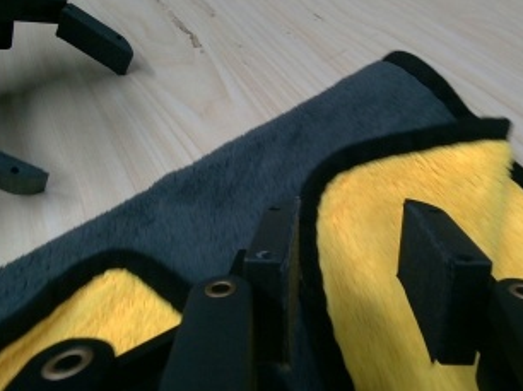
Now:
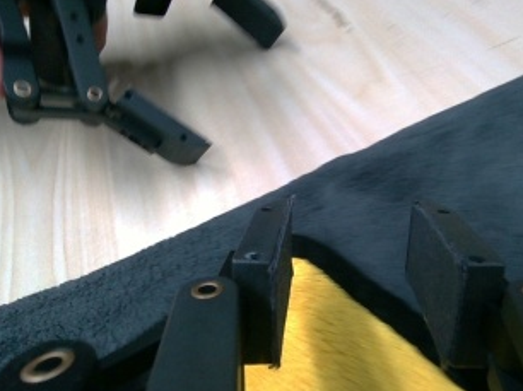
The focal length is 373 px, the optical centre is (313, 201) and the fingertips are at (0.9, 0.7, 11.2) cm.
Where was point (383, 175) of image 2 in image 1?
[202, 186]
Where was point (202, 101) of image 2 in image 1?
[56, 129]
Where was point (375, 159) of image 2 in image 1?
[195, 173]
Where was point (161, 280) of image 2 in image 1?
out of view
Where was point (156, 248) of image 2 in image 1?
out of view
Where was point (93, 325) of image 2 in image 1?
out of view
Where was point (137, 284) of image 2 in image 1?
out of view
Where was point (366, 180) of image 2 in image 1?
[189, 192]
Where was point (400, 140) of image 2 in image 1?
[219, 153]
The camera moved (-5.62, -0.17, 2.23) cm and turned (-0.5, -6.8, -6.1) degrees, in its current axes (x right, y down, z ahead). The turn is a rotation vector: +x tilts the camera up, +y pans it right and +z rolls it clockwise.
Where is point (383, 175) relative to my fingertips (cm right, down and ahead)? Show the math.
Match in image 1: (202, 186)
Lens distortion: small
With the camera's turn undone = (202, 186) rotated by (0.5, 6.8, 6.1) degrees = (251, 174)
Disparity in x = 251 - 383 = -132 px
Pixels from centre = 251 - 313 = -62 px
Depth = (focal length * move right - pixels from centre * move ahead) / disparity = (373 * (-5.62) - (-62) * 2.23) / (-132) = (-2096.26 - (-138.26)) / (-132) = -1958 / (-132) = 14.8 cm
Right of the camera = (x - centre x) * depth / focal length = (383 - 313) * 14.8 / 373 = 2.8 cm
Down from the camera = (y - centre y) * depth / focal length = (175 - 201) * 14.8 / 373 = -1.0 cm
Offset = (right, down, depth) - fingertips = (2.8, -1.0, 14.8) - (0.9, 0.7, 11.2) = (1.9, -1.7, 3.6) cm
If I closed now, would that point be between the fingertips? no
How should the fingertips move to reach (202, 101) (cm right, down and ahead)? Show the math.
Match in image 1: (56, 129)
Lens distortion: small
With the camera's turn undone = (56, 129) rotated by (0.5, 6.8, 6.1) degrees = (125, 108)
Disparity in x = 125 - 202 = -77 px
Pixels from centre = 125 - 313 = -188 px
Depth = (focal length * move right - pixels from centre * move ahead) / disparity = (373 * (-5.62) - (-188) * 2.23) / (-77) = (-2096.26 - (-419.24)) / (-77) = -1677.02 / (-77) = 21.8 cm
Right of the camera = (x - centre x) * depth / focal length = (202 - 313) * 21.8 / 373 = -6.5 cm
Down from the camera = (y - centre y) * depth / focal length = (101 - 201) * 21.8 / 373 = -5.8 cm
Offset = (right, down, depth) - fingertips = (-6.5, -5.8, 21.8) - (0.9, 0.7, 11.2) = (-7.4, -6.5, 10.6) cm
If I closed now, would that point be between the fingertips? no
